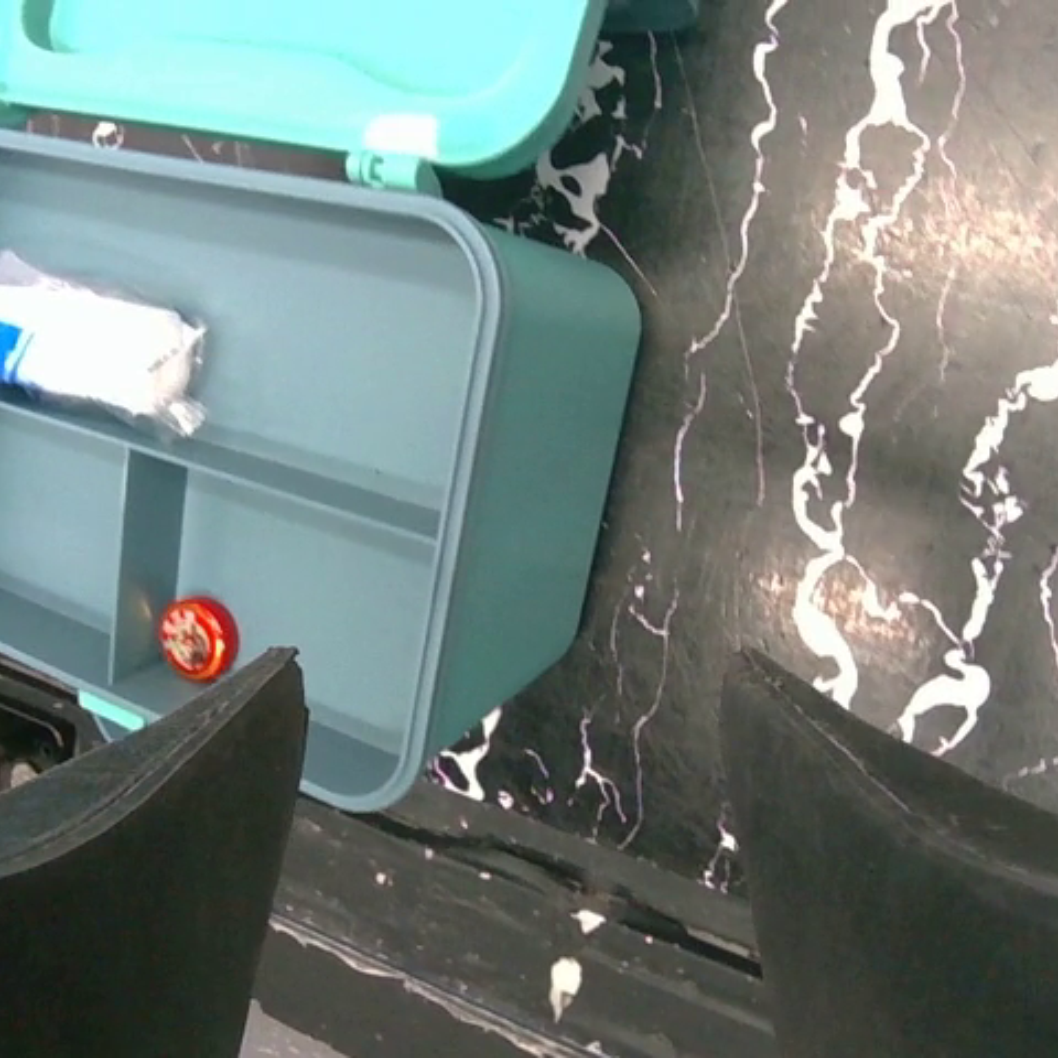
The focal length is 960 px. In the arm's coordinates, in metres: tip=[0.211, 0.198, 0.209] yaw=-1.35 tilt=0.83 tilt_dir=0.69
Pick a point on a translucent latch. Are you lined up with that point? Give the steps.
Translucent latch: pixel (380, 170)
Where the gripper would land, going straight down: (764, 516)
Offset right in the picture ≈ -0.065 m
Offset up in the picture ≈ 0.091 m
Picture right, in the arm's axes = (cos(yaw), sin(yaw)) = (cos(-1.35), sin(-1.35)) = (0.219, -0.976)
Picture up, in the arm's axes = (-sin(yaw), cos(yaw)) = (0.976, 0.219)
Move = offset right × picture right + offset up × picture up = -0.065 × (0.219, -0.976) + 0.091 × (0.976, 0.219) = (0.075, 0.083) m
Goal = tip + move = (0.211, 0.198) + (0.075, 0.083) = (0.286, 0.281) m
Length of the move = √(0.075² + 0.083²) = 0.112 m
Lined up (within 0.02 m)? 0.112 ≥ 0.02, so no
